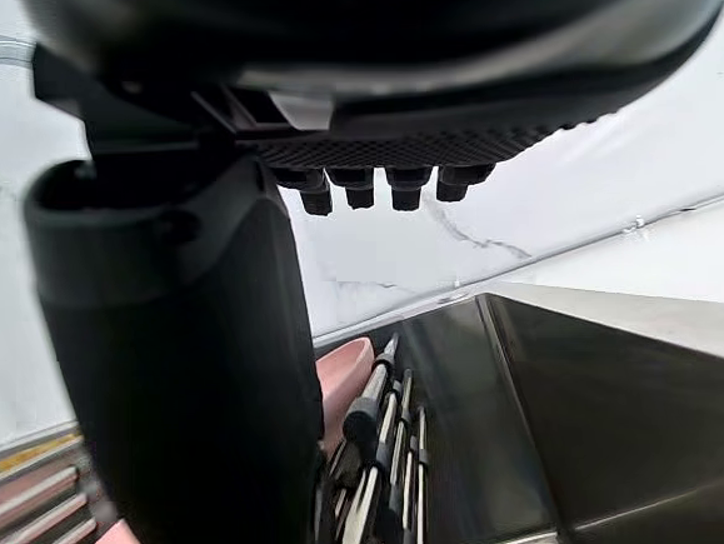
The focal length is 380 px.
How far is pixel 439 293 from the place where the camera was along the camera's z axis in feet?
1.521

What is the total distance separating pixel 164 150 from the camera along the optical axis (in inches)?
2.07

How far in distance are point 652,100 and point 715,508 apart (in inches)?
18.31

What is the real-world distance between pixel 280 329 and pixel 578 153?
0.478 meters

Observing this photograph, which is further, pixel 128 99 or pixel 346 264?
pixel 346 264

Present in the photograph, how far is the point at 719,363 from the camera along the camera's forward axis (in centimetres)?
8.7

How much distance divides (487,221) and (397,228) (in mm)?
110

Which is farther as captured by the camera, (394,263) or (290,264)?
(394,263)

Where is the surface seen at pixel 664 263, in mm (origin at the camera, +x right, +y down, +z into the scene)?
(317, -9, 378)

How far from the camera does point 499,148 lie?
7.1cm

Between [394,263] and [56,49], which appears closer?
[56,49]

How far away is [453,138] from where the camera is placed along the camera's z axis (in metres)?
0.063

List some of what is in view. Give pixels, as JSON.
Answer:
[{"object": "steel basin wall", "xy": [564, 410]}]

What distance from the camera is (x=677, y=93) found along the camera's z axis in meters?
0.408

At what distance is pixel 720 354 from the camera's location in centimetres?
8.7

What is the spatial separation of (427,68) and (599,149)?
47.9 centimetres

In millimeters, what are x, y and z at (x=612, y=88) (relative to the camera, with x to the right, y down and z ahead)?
(35, -25, 50)

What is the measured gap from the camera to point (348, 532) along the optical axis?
0.085 m
